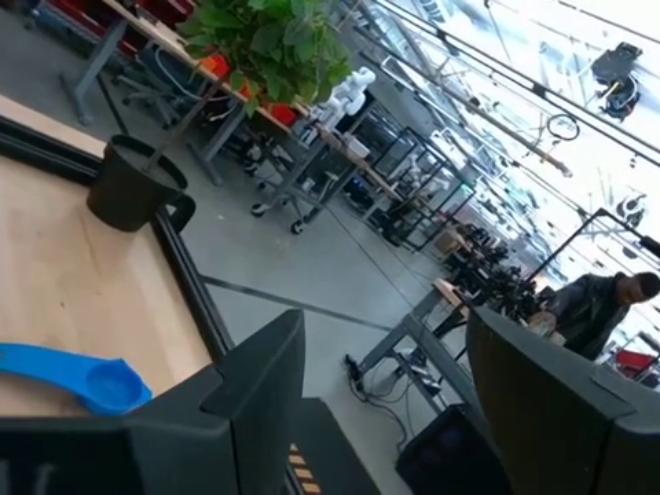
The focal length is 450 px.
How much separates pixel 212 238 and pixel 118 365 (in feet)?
8.652

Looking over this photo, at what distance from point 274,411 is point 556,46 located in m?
4.740

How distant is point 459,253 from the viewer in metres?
4.815

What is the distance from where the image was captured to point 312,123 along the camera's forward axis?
11.853 feet

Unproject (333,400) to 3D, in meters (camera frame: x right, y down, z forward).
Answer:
(0.021, 0.851, 2.455)

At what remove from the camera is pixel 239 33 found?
1.666ft

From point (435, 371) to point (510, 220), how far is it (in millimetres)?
2218

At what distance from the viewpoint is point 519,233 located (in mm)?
4539

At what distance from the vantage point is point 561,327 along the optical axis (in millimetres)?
2597

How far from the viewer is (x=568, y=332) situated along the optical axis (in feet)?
8.436

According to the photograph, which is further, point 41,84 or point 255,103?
point 41,84

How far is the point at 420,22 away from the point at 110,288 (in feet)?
16.292

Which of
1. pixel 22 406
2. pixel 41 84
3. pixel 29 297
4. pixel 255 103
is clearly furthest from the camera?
pixel 41 84

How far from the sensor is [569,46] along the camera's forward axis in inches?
152.00

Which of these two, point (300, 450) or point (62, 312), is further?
point (300, 450)

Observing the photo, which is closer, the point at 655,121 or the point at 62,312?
the point at 62,312

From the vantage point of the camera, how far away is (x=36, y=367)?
358 mm

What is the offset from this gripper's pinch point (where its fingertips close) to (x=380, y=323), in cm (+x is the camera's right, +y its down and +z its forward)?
(44.6, 67.5, 392.2)

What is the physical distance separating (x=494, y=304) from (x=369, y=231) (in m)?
2.558

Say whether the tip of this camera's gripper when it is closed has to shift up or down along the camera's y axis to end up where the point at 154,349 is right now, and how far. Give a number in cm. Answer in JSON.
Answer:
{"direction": "down", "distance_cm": 9.4}

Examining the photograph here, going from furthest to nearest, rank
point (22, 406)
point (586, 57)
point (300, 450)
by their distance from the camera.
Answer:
1. point (586, 57)
2. point (300, 450)
3. point (22, 406)

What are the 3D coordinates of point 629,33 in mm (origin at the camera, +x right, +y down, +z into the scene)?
(2368, -1694, 3425)

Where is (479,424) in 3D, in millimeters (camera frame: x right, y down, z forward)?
(769, 910, 2249)

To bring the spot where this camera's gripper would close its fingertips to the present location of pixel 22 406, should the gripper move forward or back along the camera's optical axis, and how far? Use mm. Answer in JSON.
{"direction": "forward", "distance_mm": 234}

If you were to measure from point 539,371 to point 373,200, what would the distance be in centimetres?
522.4

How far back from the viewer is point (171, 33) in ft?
9.935

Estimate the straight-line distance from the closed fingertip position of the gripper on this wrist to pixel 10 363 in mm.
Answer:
366
